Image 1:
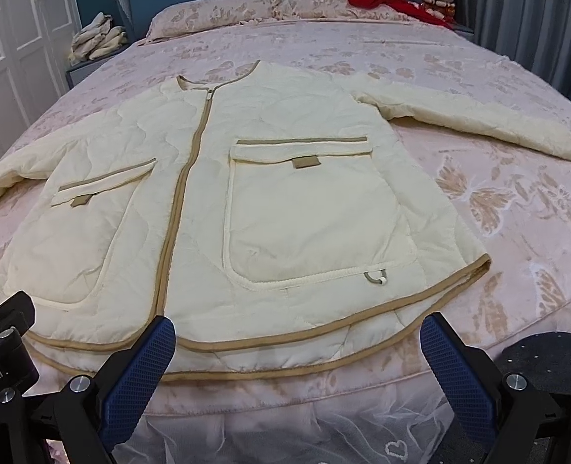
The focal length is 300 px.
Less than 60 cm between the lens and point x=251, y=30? No.
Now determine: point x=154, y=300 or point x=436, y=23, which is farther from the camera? I think point x=436, y=23.
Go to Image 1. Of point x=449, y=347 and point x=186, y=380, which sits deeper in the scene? It would be point x=186, y=380.
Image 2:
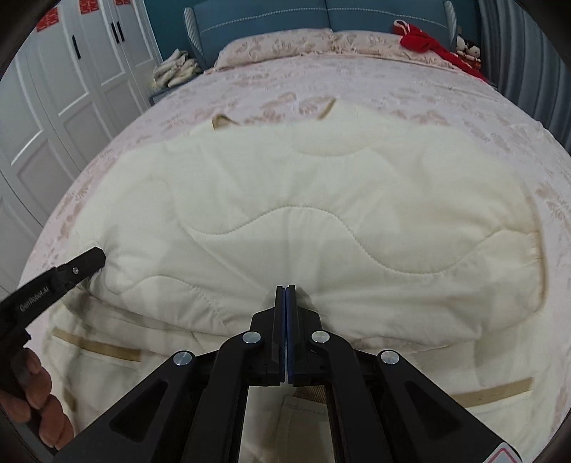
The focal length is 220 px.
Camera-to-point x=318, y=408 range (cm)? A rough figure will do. Point x=318, y=408 sits about 9 cm away.
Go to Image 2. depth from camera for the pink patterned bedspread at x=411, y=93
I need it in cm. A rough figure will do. About 37 cm.
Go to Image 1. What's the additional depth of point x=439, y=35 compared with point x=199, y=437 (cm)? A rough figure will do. Around 88 cm, I think.
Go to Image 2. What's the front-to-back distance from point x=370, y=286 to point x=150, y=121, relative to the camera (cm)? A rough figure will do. About 43 cm further away.
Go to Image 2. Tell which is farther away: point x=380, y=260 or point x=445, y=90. Point x=445, y=90 sits farther back.
